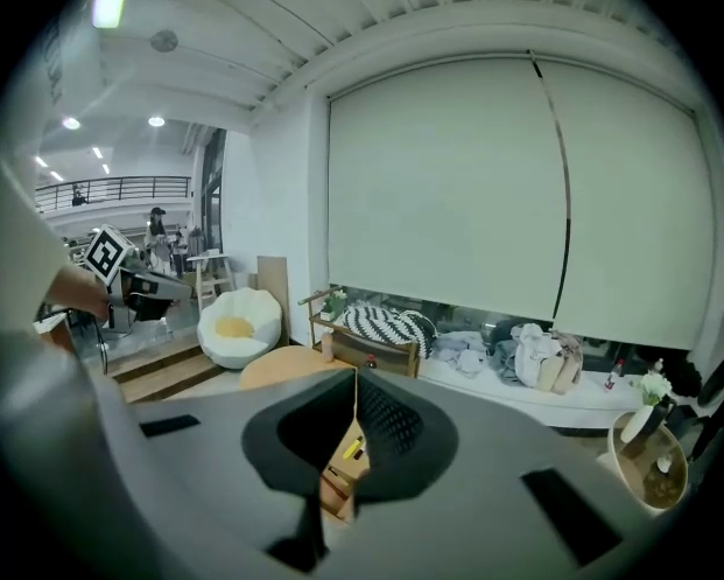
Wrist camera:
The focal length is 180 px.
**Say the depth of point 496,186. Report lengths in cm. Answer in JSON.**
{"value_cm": 80}

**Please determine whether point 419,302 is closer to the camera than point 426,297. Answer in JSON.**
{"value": false}

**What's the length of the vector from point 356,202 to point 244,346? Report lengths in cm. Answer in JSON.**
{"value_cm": 158}

